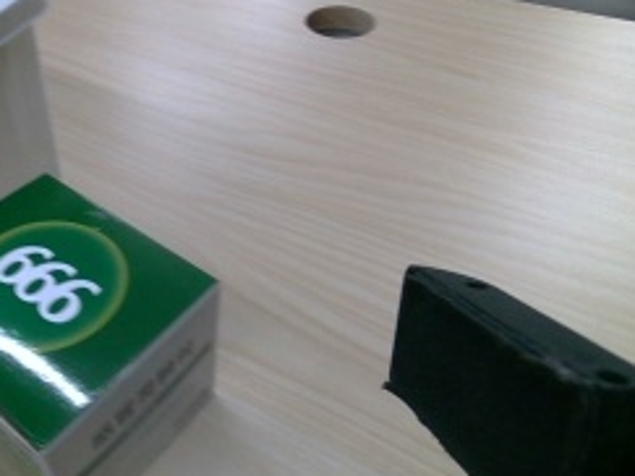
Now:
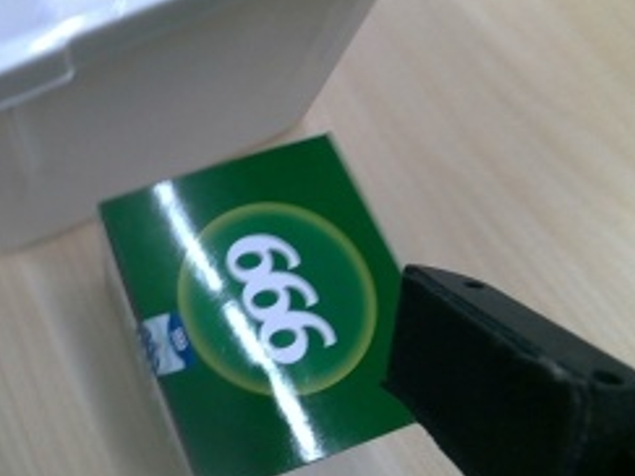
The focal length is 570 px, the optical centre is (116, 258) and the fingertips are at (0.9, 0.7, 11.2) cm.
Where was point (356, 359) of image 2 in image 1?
[120, 296]
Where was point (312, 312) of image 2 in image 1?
[76, 279]
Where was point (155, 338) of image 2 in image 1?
out of view
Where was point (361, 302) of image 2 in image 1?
[112, 259]
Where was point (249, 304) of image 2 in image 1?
[22, 295]
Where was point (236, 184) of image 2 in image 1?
out of view
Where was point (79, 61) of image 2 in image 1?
out of view
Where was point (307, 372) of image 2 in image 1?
[88, 319]
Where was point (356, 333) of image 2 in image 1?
[114, 278]
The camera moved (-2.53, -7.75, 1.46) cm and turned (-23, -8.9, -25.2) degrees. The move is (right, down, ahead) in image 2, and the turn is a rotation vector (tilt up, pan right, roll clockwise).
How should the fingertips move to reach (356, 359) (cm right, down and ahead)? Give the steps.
Match in image 1: (120, 296)
Lens distortion: small
Without the rotation = (120, 296) rotated by (23, 8.9, 25.2) degrees = (245, 85)
Disparity in y = 85 - 359 = -274 px
Pixels from centre = 85 - 258 = -173 px
Depth = (focal length × move down - pixels from centre × move ahead) / disparity = (570 × (-7.75) - (-173) × 1.46) / (-274) = (-4417.5 - (-252.58)) / (-274) = -4164.92 / (-274) = 15.2 cm
Right of the camera = (x - centre x) × depth / focal length = (356 - 116) × 15.2 / 570 = 6.4 cm
Down from the camera = (y - centre y) × depth / focal length = (359 - 258) × 15.2 / 570 = 2.7 cm
Offset = (right, down, depth) - fingertips = (6.4, 2.7, 15.2) - (0.9, 0.7, 11.2) = (5.5, 2.0, 4.0) cm
Would the fingertips close on that exact spot? no
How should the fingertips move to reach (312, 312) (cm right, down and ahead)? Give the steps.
Match in image 1: (76, 279)
Lens distortion: small
Without the rotation = (76, 279) rotated by (23, 8.9, 25.2) degrees = (211, 47)
Disparity in y = 47 - 312 = -265 px
Pixels from centre = 47 - 258 = -211 px
Depth = (focal length × move down - pixels from centre × move ahead) / disparity = (570 × (-7.75) - (-211) × 1.46) / (-265) = (-4417.5 - (-308.06)) / (-265) = -4109.44 / (-265) = 15.5 cm
Right of the camera = (x - centre x) × depth / focal length = (312 - 116) × 15.5 / 570 = 5.3 cm
Down from the camera = (y - centre y) × depth / focal length = (312 - 258) × 15.5 / 570 = 1.5 cm
Offset = (right, down, depth) - fingertips = (5.3, 1.5, 15.5) - (0.9, 0.7, 11.2) = (4.4, 0.8, 4.3) cm
Would the fingertips close on that exact spot? no
